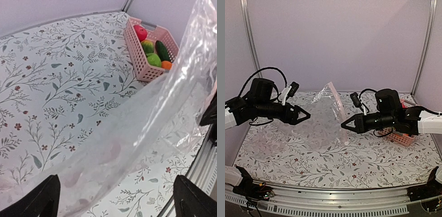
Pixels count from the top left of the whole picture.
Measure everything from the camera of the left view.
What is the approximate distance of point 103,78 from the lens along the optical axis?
456mm

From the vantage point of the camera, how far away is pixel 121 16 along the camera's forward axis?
69.4 cm

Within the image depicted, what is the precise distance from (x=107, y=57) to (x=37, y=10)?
0.324 meters

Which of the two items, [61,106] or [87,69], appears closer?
[61,106]

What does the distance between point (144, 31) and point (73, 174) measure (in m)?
0.554

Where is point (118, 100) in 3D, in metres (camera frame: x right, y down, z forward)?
(0.029, -0.022, 0.435)

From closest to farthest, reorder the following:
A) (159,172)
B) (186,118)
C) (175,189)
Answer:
(175,189) → (186,118) → (159,172)

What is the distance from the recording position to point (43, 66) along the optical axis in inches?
16.03

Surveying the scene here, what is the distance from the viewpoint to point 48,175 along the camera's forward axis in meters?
0.286

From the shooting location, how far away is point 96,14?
631 mm

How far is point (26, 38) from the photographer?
435mm

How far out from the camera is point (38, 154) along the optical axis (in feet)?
0.985

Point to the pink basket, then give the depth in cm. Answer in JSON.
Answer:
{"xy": [135, 58], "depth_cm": 50.0}

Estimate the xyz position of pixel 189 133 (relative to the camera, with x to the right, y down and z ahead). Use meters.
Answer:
(0.110, 0.034, 0.186)

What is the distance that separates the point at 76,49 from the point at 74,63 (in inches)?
2.53

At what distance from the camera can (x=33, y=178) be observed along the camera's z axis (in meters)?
0.272

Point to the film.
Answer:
[153,113]

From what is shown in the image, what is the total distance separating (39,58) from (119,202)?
439 mm

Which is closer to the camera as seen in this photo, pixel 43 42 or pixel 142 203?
pixel 142 203
